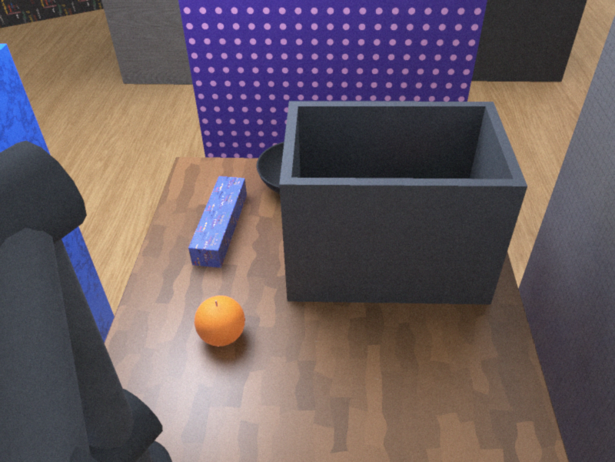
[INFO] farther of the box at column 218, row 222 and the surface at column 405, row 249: the box at column 218, row 222
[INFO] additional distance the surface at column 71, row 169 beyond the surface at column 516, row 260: 41.3 cm
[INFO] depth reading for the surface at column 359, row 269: 78.7 cm
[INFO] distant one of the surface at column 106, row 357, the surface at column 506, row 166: the surface at column 506, row 166
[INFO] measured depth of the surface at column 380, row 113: 83.0 cm
